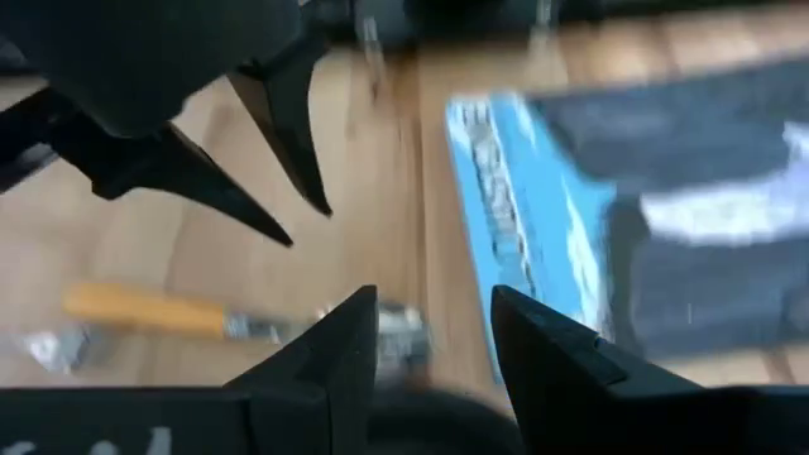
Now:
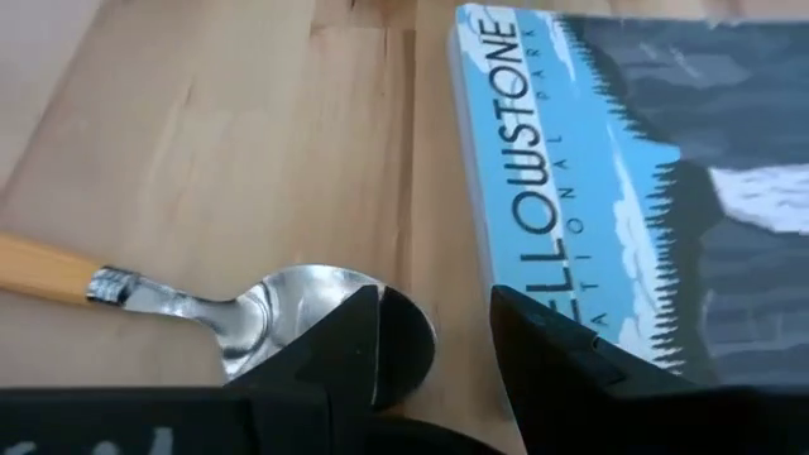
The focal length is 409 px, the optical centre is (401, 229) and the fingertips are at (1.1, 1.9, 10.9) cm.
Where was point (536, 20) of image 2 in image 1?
[505, 105]
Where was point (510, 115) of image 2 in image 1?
[488, 179]
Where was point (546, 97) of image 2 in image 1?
[514, 161]
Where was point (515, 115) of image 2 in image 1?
[491, 179]
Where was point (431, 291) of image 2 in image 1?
[442, 310]
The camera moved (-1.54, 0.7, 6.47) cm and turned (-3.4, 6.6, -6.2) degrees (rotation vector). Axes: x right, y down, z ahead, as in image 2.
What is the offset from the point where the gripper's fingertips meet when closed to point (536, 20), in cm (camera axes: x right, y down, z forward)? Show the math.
In image 1: (505, 105)
Lens distortion: small
Without the rotation = (505, 105) rotated by (3.4, -6.6, 6.2) degrees = (472, 91)
Shift in y = 91 - 20 = 71 px
Pixels from centre = 91 - 229 = -138 px
Depth = (focal length × move down - pixels from centre × move ahead) / shift = (409 × 0.7 - (-138) × 6.47) / 71 = (286.3 - (-892.86)) / 71 = 1179.16 / 71 = 16.6 cm
Right of the camera = (x - centre x) × depth / focal length = (536 - 401) × 16.6 / 409 = 5.5 cm
Down from the camera = (y - centre y) × depth / focal length = (20 - 229) × 16.6 / 409 = -8.5 cm
From the fingertips = (right, down, depth) - fingertips = (5.5, -8.5, 16.6) - (1.1, 1.9, 10.9) = (4.4, -10.4, 5.7) cm
If I closed now, would that point be between the fingertips? no
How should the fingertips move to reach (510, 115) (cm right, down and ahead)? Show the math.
In image 1: (488, 179)
Lens distortion: small
Without the rotation = (488, 179) rotated by (3.4, -6.6, 6.2) degrees = (446, 162)
Shift in x = 446 - 510 = -64 px
Pixels from centre = 446 - 401 = 45 px
Depth = (focal length × move right - pixels from centre × move ahead) / shift = (409 × (-1.54) - 45 × 6.47) / (-64) = (-629.86 - 291.15) / (-64) = -921.01 / (-64) = 14.4 cm
Right of the camera = (x - centre x) × depth / focal length = (510 - 401) × 14.4 / 409 = 3.8 cm
Down from the camera = (y - centre y) × depth / focal length = (115 - 229) × 14.4 / 409 = -4.0 cm
From the fingertips = (right, down, depth) - fingertips = (3.8, -4.0, 14.4) - (1.1, 1.9, 10.9) = (2.7, -5.9, 3.5) cm
If I closed now, would that point be between the fingertips? no
